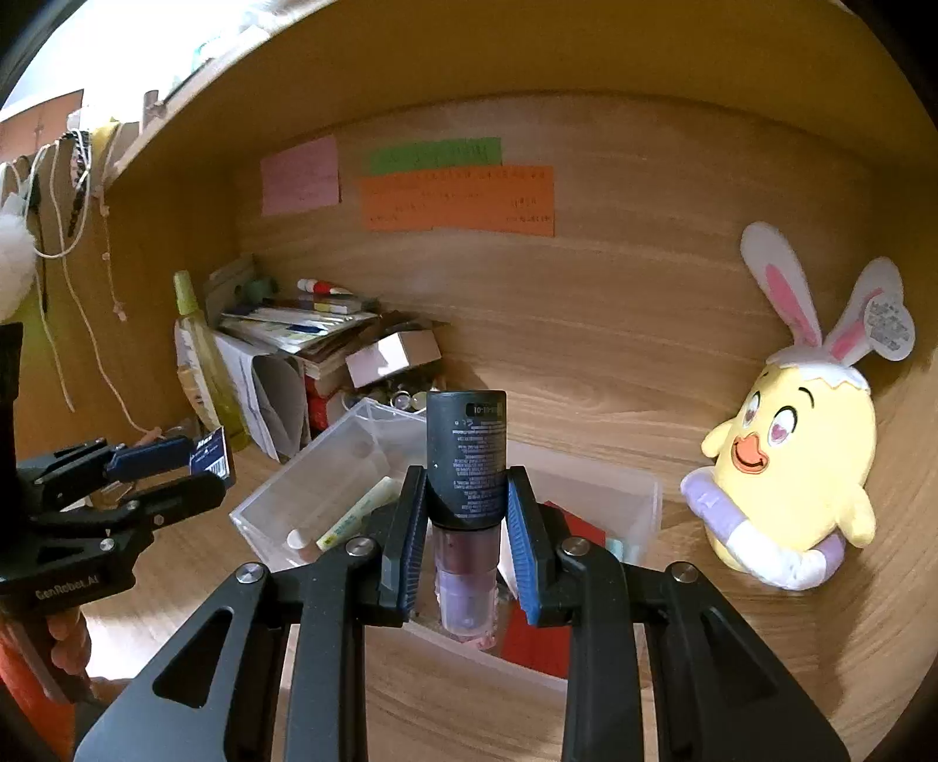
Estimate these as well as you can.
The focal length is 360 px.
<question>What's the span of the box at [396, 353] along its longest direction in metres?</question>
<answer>0.10</answer>
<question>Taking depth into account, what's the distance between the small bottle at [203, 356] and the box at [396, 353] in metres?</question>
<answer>0.22</answer>
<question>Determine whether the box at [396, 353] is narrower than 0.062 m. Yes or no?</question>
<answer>Yes</answer>
